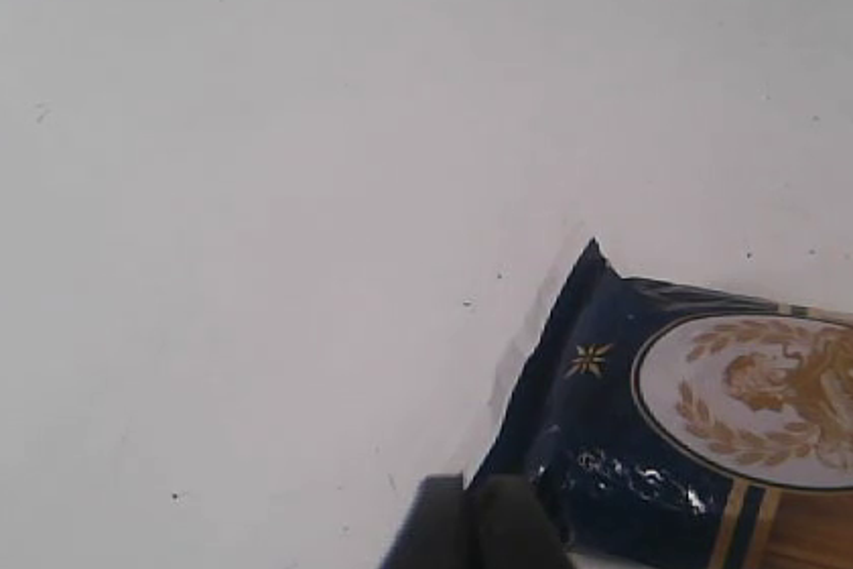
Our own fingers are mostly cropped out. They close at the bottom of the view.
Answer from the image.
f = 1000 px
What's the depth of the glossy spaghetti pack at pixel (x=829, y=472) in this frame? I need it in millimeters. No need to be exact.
222 mm.
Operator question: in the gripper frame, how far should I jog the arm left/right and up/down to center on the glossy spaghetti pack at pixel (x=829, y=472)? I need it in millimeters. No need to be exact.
Right: 80 mm, then down: 45 mm.
